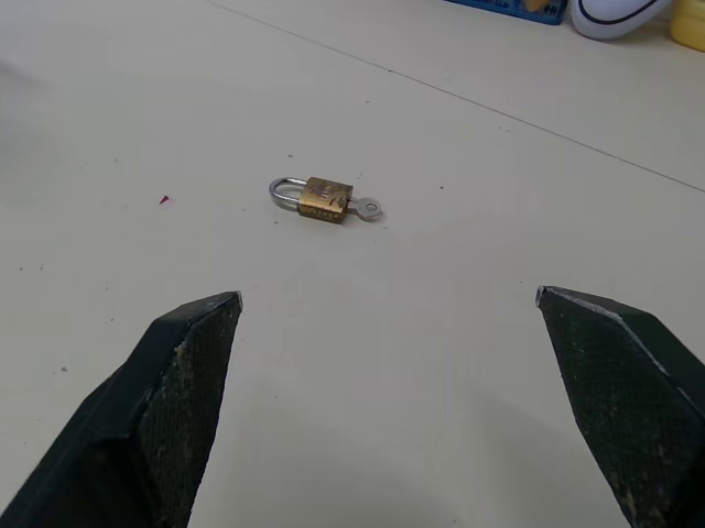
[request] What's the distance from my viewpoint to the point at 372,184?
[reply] 24.5 cm
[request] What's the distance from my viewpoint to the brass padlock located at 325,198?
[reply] 21.4 cm
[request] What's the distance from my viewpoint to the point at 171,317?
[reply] 7.8 cm
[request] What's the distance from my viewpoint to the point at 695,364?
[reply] 6.4 cm
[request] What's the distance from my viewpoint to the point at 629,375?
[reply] 7.0 cm
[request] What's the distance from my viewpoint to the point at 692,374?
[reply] 6.2 cm
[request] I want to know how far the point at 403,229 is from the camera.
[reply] 22.2 cm
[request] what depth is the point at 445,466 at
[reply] 12.8 cm
